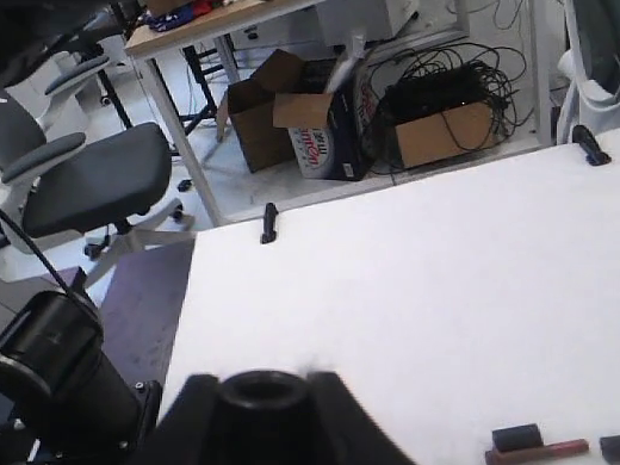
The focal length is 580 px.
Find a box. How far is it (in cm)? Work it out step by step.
Position in the image: (248, 100)
Edge pixels: (252, 171), (263, 64)
Size in the image = sqrt((263 - 252)^2 + (171 - 64)^2) = 108 px
Physical size: about 46.9 cm
Distance = focal length * physical size / size in the image = 580 * 46.9 / 108 = 251.9 cm
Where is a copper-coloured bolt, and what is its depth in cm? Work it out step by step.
Position in the image: (500, 463)
Edge pixels: (487, 463), (586, 451)
Size in the image = sqrt((586 - 487)^2 + (463 - 451)^2) = 100 px
Physical size: about 7.3 cm
Distance = focal length * physical size / size in the image = 580 * 7.3 / 100 = 42.3 cm
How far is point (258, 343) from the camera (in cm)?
65.3
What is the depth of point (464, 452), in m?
0.48
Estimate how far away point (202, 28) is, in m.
1.66
